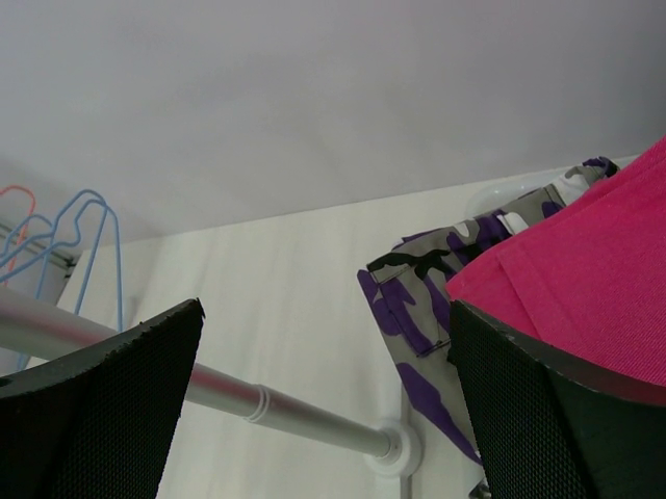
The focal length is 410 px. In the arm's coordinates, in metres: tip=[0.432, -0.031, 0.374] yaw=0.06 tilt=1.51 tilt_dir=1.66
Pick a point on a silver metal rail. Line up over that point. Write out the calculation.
Silver metal rail: at (37, 330)
Spot straight below the gripper: (443, 434)
Gap right in the image ≈ -0.097 m
Gap up in the image ≈ -0.007 m (measured parallel to the ground, though from here the point appears above the landing spot)
Image right, in the arm's axes = (cos(yaw), sin(yaw)) = (cos(0.06), sin(0.06)) = (0.998, 0.060)
Image up, in the arm's axes = (-sin(yaw), cos(yaw)) = (-0.060, 0.998)
Move = gap right · image right + gap up · image up = -0.097 · (0.998, 0.060) + (-0.007) · (-0.060, 0.998) = (-0.096, -0.013) m
Goal = tip + move = (0.432, -0.031) + (-0.096, -0.013) = (0.336, -0.044) m
Length of the move = √((-0.096)² + (-0.013)²) = 0.097 m
Already lined up (within 0.02 m)? 0.097 ≥ 0.02, so no
